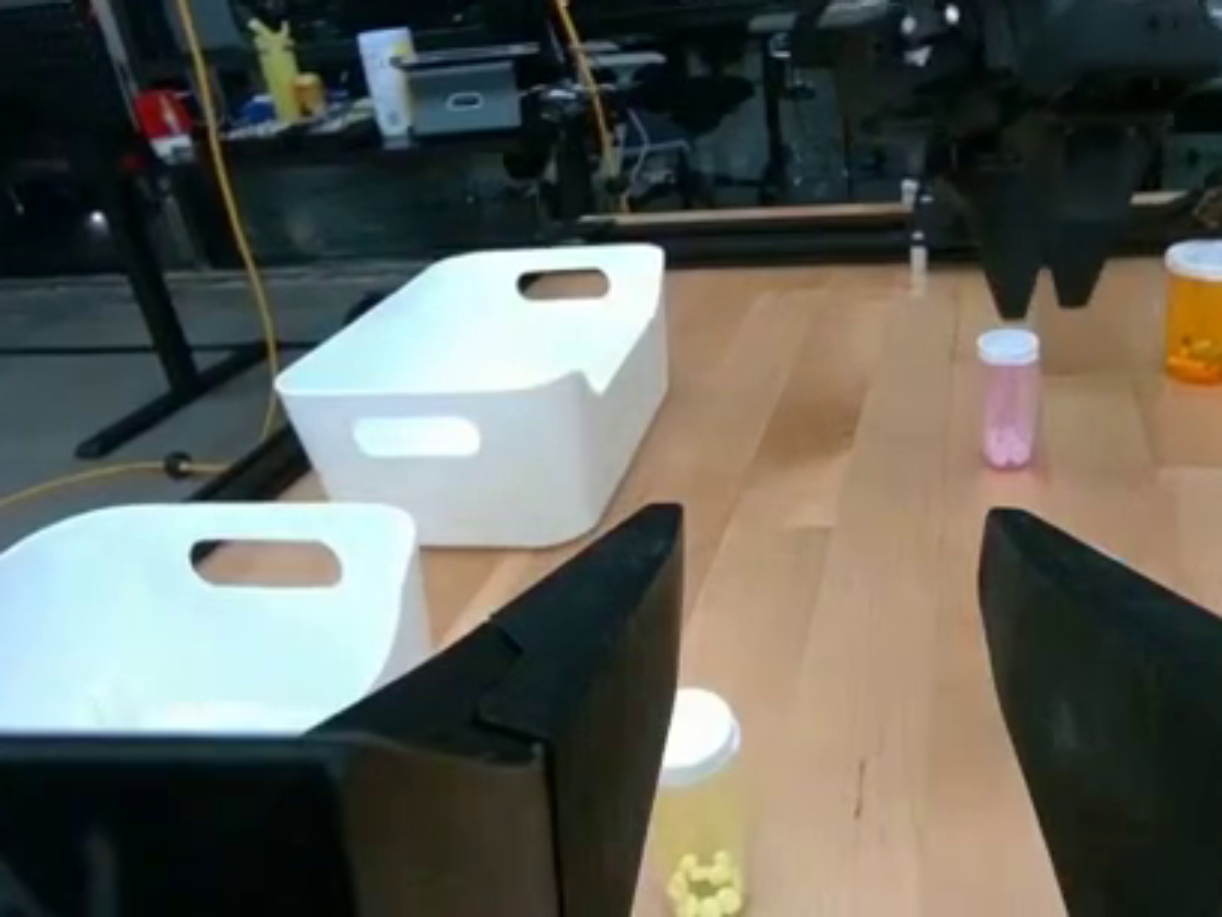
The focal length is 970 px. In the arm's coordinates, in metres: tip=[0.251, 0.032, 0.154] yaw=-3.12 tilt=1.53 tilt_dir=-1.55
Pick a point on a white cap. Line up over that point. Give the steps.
White cap: at (705, 735)
Going straight down, the gripper lands: below the picture
Error right in the picture ≈ -0.030 m
Error up in the picture ≈ 0.099 m
Picture right, in the arm's axes = (cos(yaw), sin(yaw)) = (cos(-3.12), sin(-3.12)) = (-1.000, -0.022)
Picture up, in the arm's axes = (-sin(yaw), cos(yaw)) = (0.022, -1.000)
Move = error right × picture right + error up × picture up = -0.030 × (-1.000, -0.022) + 0.099 × (0.022, -1.000) = (0.032, -0.098) m
Goal = tip + move = (0.251, 0.032) + (0.032, -0.098) = (0.283, -0.066) m
Length of the move = √(0.032² + (-0.098)²) = 0.103 m
Lined up before the move (within 0.02 m)? 0.103 ≥ 0.02, so no
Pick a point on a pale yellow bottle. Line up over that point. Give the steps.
Pale yellow bottle: at (699, 825)
Going straight down, the gripper lands: below the picture
Error right in the picture ≈ -0.034 m
Error up in the picture ≈ 0.095 m
Picture right, in the arm's axes = (cos(yaw), sin(yaw)) = (cos(-3.12), sin(-3.12)) = (-1.000, -0.022)
Picture up, in the arm's axes = (-sin(yaw), cos(yaw)) = (0.022, -1.000)
Move = error right × picture right + error up × picture up = -0.034 × (-1.000, -0.022) + 0.095 × (0.022, -1.000) = (0.036, -0.094) m
Goal = tip + move = (0.251, 0.032) + (0.036, -0.094) = (0.287, -0.062) m
Length of the move = √(0.036² + (-0.094)²) = 0.101 m
Lined up before the move (within 0.02 m)? 0.101 ≥ 0.02, so no
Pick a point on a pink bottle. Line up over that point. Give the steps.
Pink bottle: at (1004, 346)
Going straight down, the gripper lands: below the picture
Error right in the picture ≈ 0.099 m
Error up in the picture ≈ 0.325 m
Picture right, in the arm's axes = (cos(yaw), sin(yaw)) = (cos(-3.12), sin(-3.12)) = (-1.000, -0.022)
Picture up, in the arm's axes = (-sin(yaw), cos(yaw)) = (0.022, -1.000)
Move = error right × picture right + error up × picture up = 0.099 × (-1.000, -0.022) + 0.325 × (0.022, -1.000) = (-0.092, -0.327) m
Goal = tip + move = (0.251, 0.032) + (-0.092, -0.327) = (0.159, -0.295) m
Length of the move = √((-0.092)² + (-0.327)²) = 0.340 m
Lined up before the move (within 0.02 m)? 0.340 ≥ 0.02, so no
